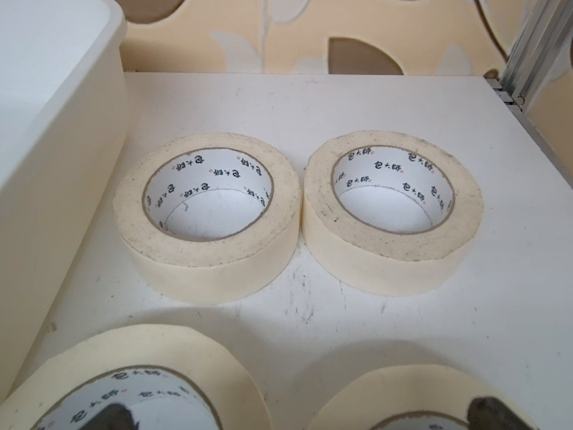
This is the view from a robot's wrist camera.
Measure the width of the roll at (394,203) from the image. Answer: ~10.5 cm
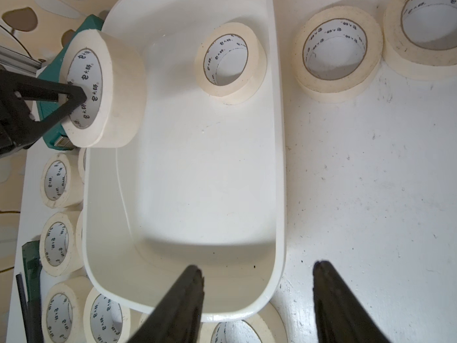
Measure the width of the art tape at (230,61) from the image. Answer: ~12.1 cm
